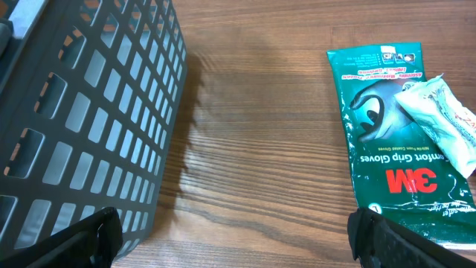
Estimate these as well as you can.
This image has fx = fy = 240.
To line up with the green packet seen at (410, 186), does the gripper go right or left?
=> right
To reach the grey basket seen at (93, 66), does the green packet seen at (410, 186) need to go left or right, judging by the image?
=> left
The gripper should steer clear of the grey basket seen at (93, 66). Does that mean moving down or up in the image?
=> down
Would 310 millimetres of travel straight ahead put the fingertips further forward than the green packet seen at (410, 186)? (yes/no)
=> yes
If the green packet seen at (410, 186) were pushed to the grey basket seen at (93, 66), would it move closer to the viewer or farther from the viewer?
=> closer
which way does the grey basket seen at (93, 66) move in the image to get to the green packet seen at (410, 186), up or down?
=> down
